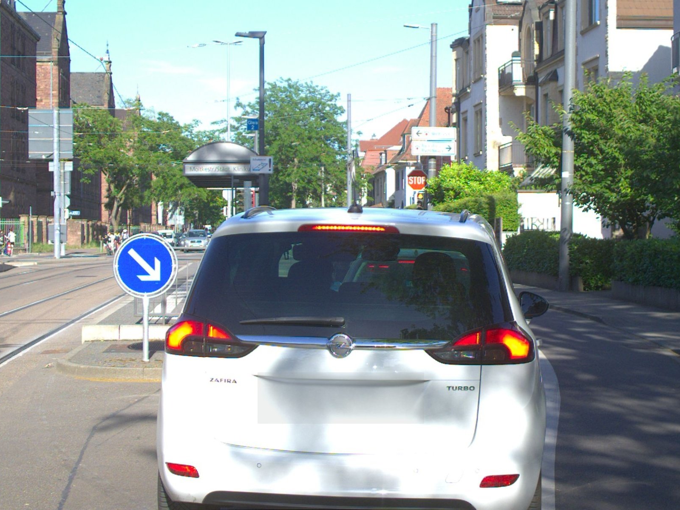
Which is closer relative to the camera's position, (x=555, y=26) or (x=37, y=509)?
(x=37, y=509)

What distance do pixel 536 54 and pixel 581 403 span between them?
5440cm

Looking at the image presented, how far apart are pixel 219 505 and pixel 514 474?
1273mm

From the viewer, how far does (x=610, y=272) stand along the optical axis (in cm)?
3414

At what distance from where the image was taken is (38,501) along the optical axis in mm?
8112

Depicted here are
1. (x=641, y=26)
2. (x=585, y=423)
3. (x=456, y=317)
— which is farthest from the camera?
(x=641, y=26)

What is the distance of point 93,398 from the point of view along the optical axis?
42.7 ft

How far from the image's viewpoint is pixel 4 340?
19.6m

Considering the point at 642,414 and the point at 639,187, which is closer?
the point at 642,414

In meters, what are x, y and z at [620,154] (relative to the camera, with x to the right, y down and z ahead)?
(6.46, -2.29, 33.57)

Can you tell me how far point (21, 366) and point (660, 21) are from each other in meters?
37.6

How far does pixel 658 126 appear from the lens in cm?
3536

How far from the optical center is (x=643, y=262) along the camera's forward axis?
2947 cm

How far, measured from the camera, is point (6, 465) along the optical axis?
9376 millimetres

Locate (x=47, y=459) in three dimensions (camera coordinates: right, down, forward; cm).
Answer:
(-193, 134, 959)

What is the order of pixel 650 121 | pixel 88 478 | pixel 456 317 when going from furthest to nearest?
1. pixel 650 121
2. pixel 88 478
3. pixel 456 317

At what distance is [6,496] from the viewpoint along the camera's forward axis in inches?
330

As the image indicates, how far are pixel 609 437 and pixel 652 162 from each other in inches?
791

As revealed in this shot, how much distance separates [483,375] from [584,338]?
15136 mm

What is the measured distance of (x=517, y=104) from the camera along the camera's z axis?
66906mm

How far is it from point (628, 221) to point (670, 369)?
21128 mm

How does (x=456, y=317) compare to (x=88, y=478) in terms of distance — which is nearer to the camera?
(x=456, y=317)

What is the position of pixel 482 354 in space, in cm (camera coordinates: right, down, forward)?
(61, 43, 629)
